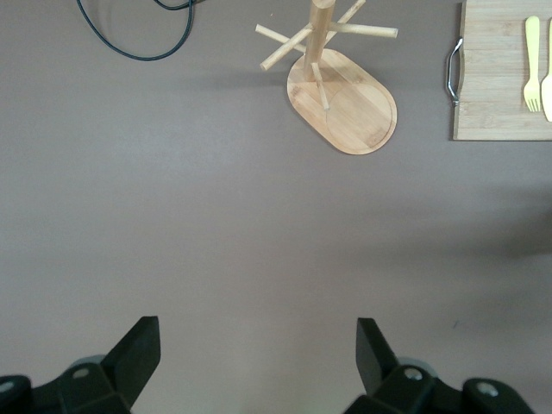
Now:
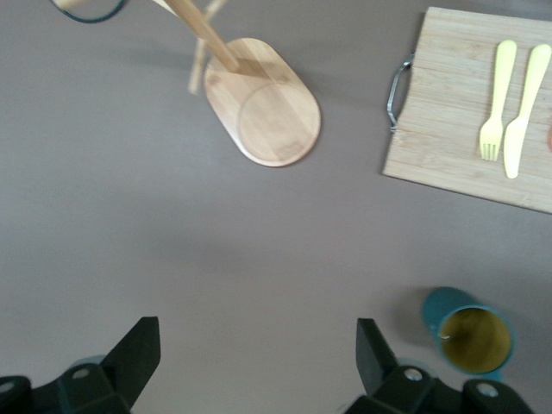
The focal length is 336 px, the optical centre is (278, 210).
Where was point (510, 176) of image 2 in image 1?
[549, 120]
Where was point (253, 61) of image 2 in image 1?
[328, 69]
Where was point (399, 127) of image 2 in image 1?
[462, 100]
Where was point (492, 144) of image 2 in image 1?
[533, 99]
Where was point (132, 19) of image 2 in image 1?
[198, 49]
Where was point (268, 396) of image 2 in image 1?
[399, 336]
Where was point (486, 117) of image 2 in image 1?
[526, 79]
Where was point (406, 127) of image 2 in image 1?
[467, 99]
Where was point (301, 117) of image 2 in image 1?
[380, 108]
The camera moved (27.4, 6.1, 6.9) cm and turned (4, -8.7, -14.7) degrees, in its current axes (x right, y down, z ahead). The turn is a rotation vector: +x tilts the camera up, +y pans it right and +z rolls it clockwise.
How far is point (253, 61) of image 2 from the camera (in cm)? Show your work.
In image 1: (328, 69)
Lens distortion: small
Without the rotation = (328, 69) rotated by (-4, 8.7, 14.7) degrees = (412, 114)
Disparity in x = 412 - 253 = 159 px
Pixels from centre = 412 - 278 = 134 px
Depth = (focal length × move right - pixels from centre × move ahead) / disparity = (336 × 27.4 - 134 × 6.9) / 159 = (9206.4 - 924.6) / 159 = 8281.8 / 159 = 52.1 cm
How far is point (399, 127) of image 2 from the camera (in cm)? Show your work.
In image 1: (462, 100)
Lens distortion: small
Without the rotation = (462, 100) rotated by (-4, 8.7, 14.7) degrees = (553, 176)
Disparity in x = 553 - 399 = 154 px
Pixels from centre = 553 - 278 = 275 px
Depth = (focal length × move right - pixels from centre × move ahead) / disparity = (336 × 27.4 - 275 × 6.9) / 154 = (9206.4 - 1897.5) / 154 = 7308.9 / 154 = 47.5 cm
